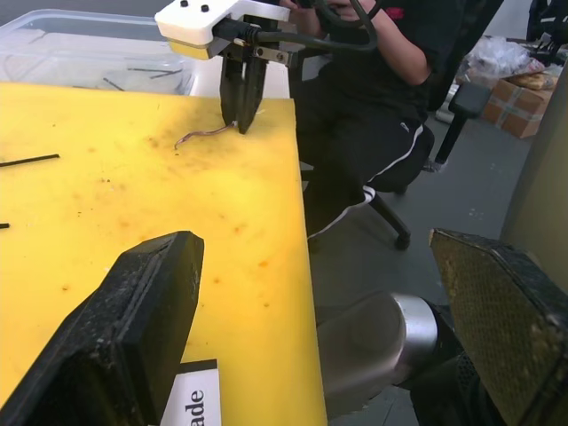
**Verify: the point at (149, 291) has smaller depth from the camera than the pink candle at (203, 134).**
yes

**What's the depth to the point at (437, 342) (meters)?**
0.338 m

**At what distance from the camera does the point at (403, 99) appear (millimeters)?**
922 mm

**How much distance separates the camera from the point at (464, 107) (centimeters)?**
93.1 cm

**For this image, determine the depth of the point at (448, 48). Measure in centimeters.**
87.8 cm

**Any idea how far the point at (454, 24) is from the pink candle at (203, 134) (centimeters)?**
82.5 cm

